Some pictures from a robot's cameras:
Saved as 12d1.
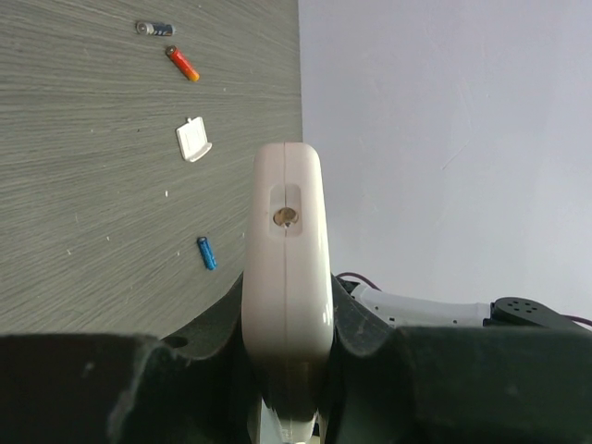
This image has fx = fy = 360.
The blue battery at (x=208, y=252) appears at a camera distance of forty centimetres.
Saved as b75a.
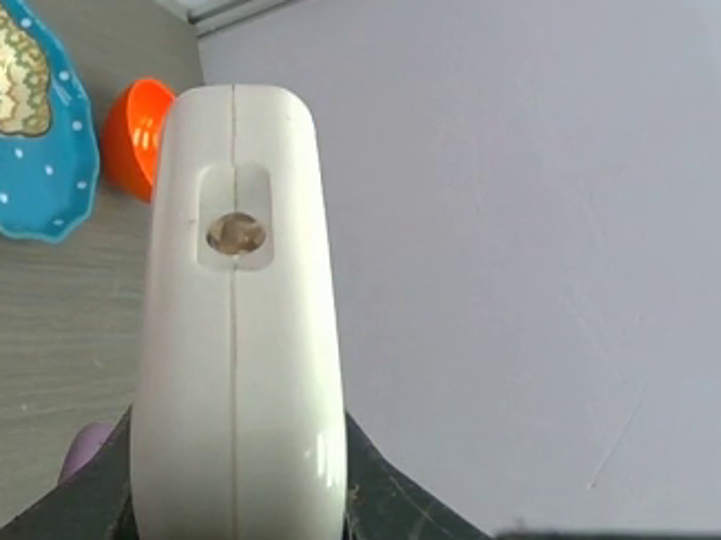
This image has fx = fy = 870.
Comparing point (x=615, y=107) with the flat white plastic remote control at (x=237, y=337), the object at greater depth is point (x=615, y=107).
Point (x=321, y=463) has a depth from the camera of seven centimetres.
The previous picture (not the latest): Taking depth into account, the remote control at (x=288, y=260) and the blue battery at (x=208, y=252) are thirty-five centimetres apart.
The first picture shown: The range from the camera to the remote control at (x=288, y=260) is seven centimetres.
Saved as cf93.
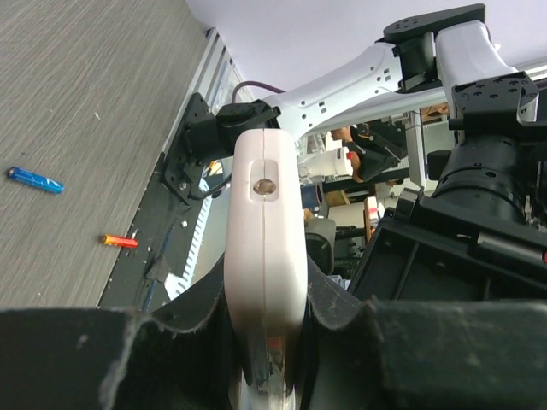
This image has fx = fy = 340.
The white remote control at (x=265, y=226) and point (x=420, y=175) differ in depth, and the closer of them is the white remote control at (x=265, y=226).
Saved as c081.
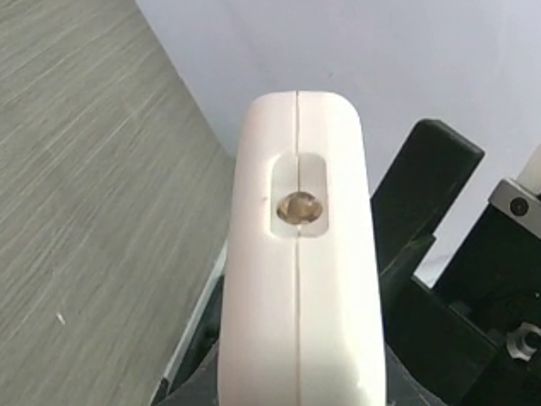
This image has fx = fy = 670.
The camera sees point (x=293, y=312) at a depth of six centimetres.
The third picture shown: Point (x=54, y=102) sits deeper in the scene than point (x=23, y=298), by five centimetres.
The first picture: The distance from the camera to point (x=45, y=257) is twenty-two centimetres.
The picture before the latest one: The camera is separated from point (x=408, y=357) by three centimetres.
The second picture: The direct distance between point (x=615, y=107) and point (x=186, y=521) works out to eighty-seven centimetres.
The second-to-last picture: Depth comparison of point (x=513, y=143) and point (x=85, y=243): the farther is point (x=85, y=243).
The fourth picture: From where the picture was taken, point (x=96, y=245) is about fifty centimetres away.
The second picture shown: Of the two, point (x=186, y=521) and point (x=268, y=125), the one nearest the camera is point (x=186, y=521).
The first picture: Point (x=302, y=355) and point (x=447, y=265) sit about eighty-seven centimetres from each other.
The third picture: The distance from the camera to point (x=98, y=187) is thirty-five centimetres.
